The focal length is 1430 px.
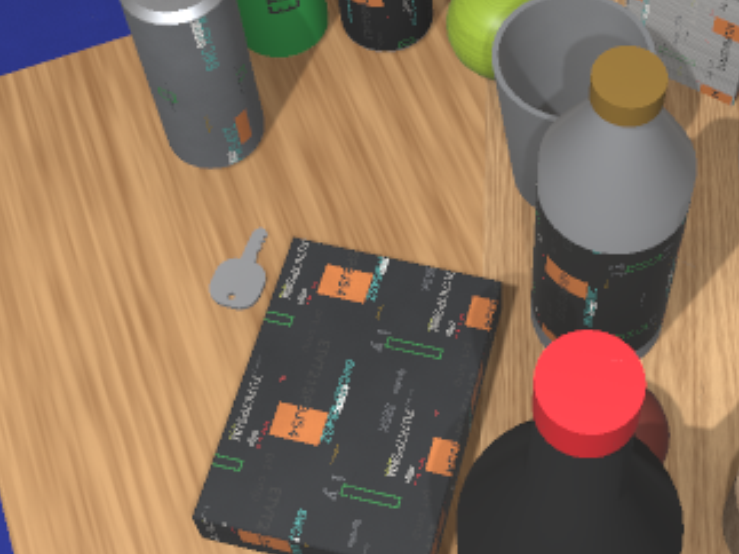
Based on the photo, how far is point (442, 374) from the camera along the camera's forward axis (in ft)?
2.242

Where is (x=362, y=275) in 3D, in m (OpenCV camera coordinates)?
(-0.003, -0.001, 0.711)

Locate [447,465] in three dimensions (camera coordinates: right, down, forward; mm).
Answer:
(36, 85, 662)

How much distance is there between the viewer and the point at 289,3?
768 millimetres

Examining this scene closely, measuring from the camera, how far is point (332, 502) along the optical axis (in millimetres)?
659

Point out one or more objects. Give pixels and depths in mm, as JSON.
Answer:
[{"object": "key", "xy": [241, 278], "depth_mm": 746}, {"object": "bottle", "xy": [612, 207], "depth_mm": 578}]

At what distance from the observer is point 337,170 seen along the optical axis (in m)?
0.776

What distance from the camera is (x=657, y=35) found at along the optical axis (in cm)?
76.1

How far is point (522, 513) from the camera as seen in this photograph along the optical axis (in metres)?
0.444

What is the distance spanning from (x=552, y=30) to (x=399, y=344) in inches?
6.83

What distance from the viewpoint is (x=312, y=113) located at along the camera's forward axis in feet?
2.606

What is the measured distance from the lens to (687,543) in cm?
66.7
